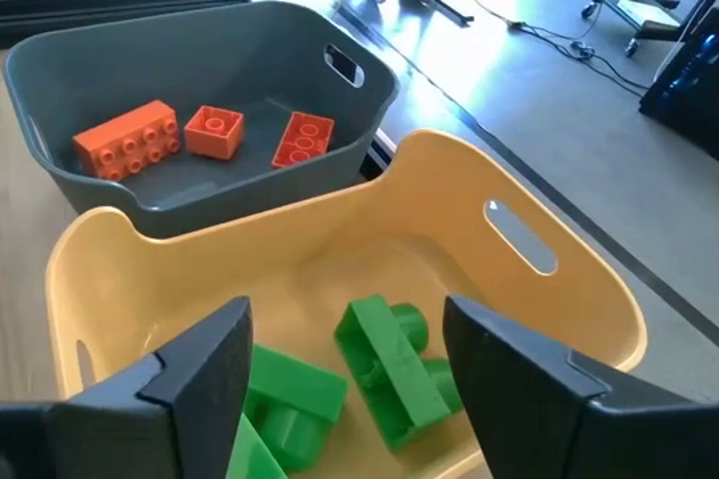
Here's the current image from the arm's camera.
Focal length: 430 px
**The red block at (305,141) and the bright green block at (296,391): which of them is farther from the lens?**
red block

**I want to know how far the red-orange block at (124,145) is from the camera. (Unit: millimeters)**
272

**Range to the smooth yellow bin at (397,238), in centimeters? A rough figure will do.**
27

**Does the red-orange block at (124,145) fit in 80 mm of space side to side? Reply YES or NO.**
YES.

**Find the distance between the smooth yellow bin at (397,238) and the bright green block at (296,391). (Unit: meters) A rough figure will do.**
0.12

